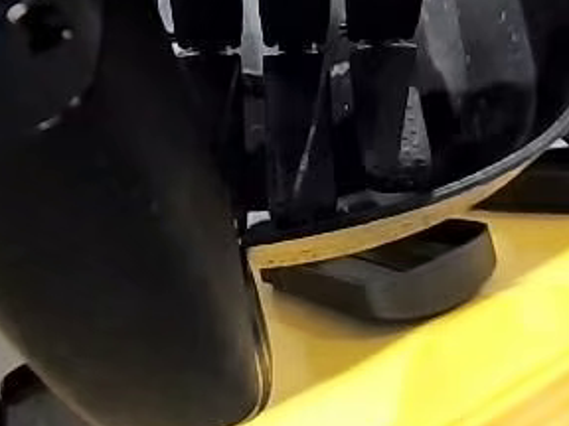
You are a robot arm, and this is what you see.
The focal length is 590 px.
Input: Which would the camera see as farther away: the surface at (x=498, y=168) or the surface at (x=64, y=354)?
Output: surface at (x=498, y=168)
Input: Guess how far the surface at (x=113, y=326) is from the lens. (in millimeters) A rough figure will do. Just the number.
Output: 74
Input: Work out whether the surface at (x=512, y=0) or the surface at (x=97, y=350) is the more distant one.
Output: surface at (x=512, y=0)
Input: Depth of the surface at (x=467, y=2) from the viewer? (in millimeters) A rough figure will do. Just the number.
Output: 168
